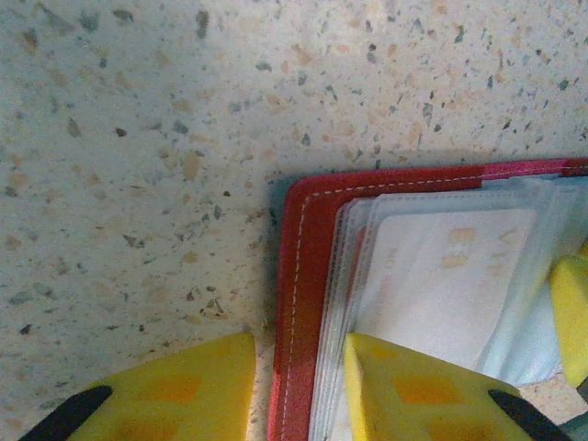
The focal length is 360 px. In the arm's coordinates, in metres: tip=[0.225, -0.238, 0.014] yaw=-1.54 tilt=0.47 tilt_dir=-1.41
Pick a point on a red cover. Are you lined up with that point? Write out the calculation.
Red cover: at (299, 303)
Spot straight below the gripper: (294, 344)
Gap right in the image ≈ 0.000 m
Gap up in the image ≈ 0.013 m
Image right, in the arm's axes = (cos(yaw), sin(yaw)) = (cos(-1.54), sin(-1.54)) = (0.031, -1.000)
Image up, in the arm's axes = (-sin(yaw), cos(yaw)) = (1.000, 0.031)
Move = gap right * image right + gap up * image up = 0.000 * (0.031, -1.000) + 0.013 * (1.000, 0.031) = (0.013, 0.000) m
Goal = tip + move = (0.225, -0.238) + (0.013, 0.000) = (0.238, -0.238) m
Length of the move = sqrt(0.013^2 + 0.000^2) = 0.013 m
Lined up (within 0.02 m)? 0.013 < 0.02, so yes
